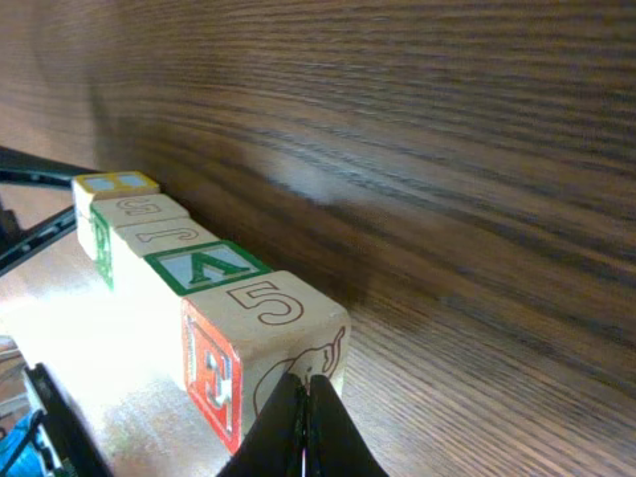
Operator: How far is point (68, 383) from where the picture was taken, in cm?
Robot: Maybe 43.8 cm.
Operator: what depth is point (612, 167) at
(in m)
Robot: About 0.074 m from the camera.
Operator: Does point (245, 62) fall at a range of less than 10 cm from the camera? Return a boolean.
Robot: false
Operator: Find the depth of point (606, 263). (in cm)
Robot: About 7.7 cm from the camera.
